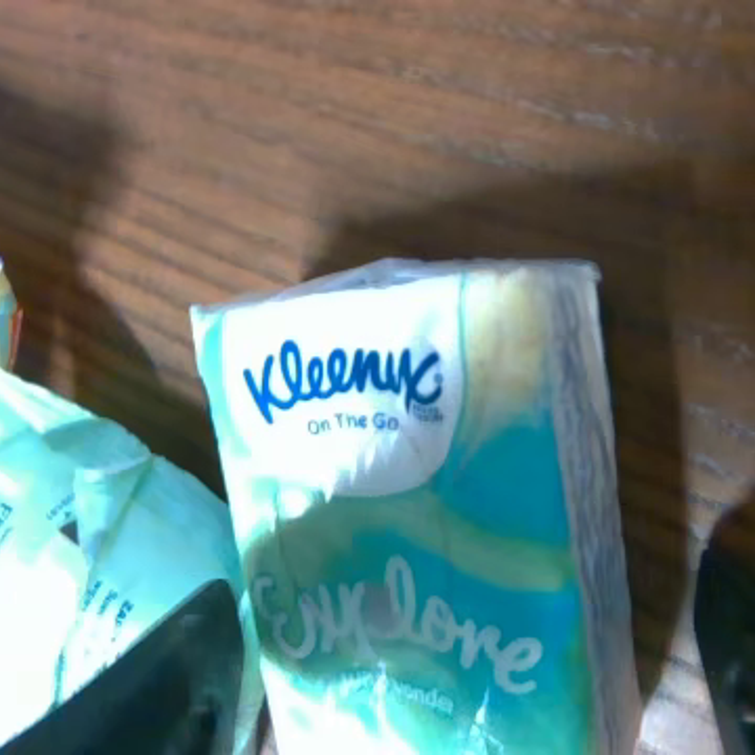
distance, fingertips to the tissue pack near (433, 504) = 1.0 in
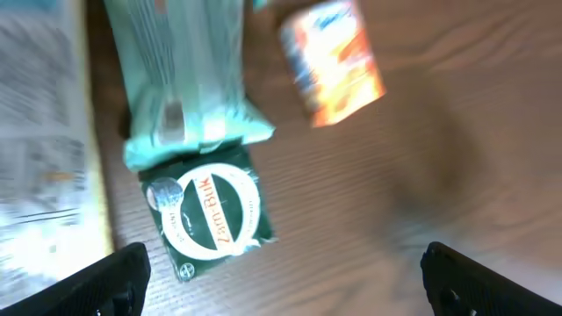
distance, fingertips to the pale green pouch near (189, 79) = 3.8 in
